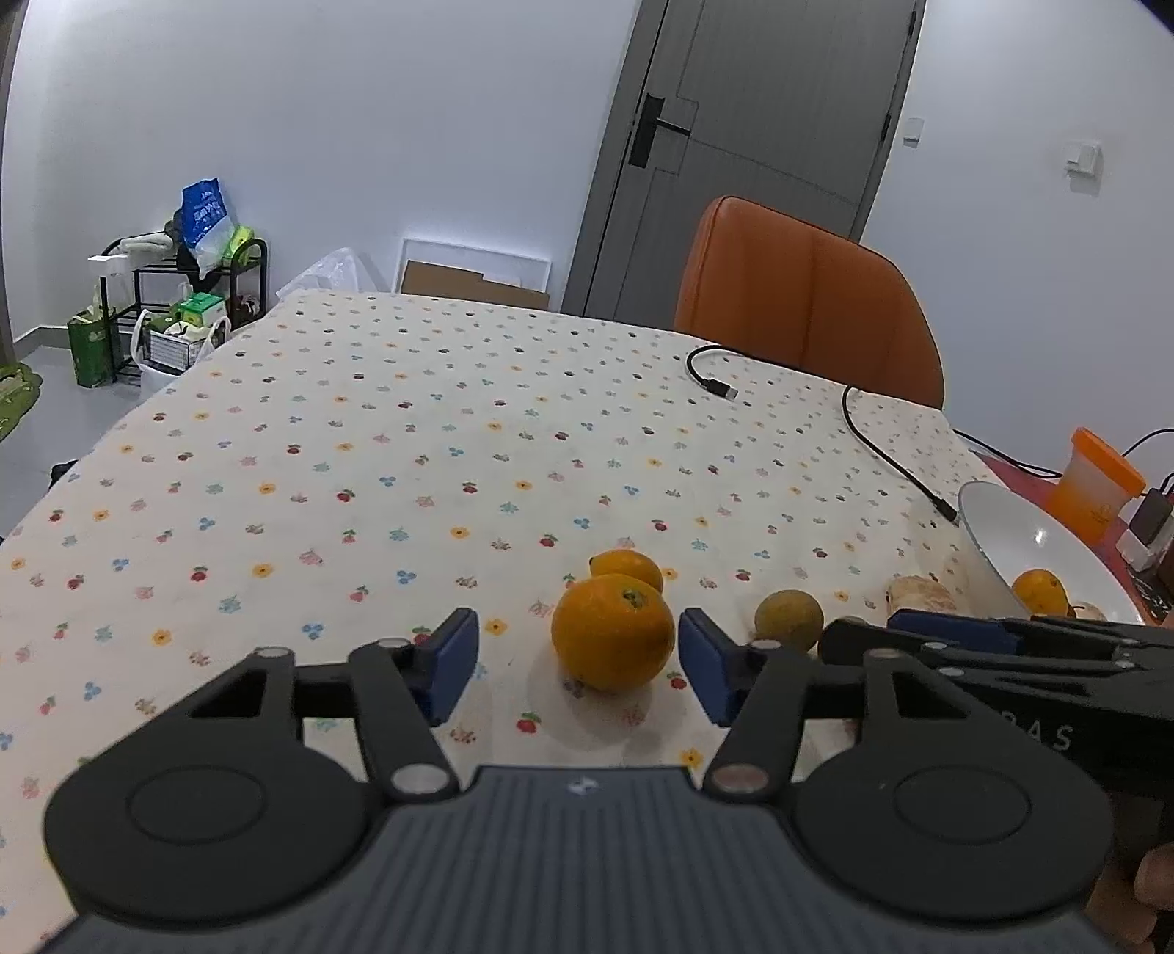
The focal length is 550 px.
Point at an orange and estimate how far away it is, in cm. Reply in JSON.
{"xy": [613, 634], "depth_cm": 15.3}
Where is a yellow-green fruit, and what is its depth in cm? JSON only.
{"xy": [789, 617], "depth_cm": 18.9}
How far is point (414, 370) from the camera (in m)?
0.317
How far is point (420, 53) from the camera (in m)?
1.111
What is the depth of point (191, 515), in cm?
17.7
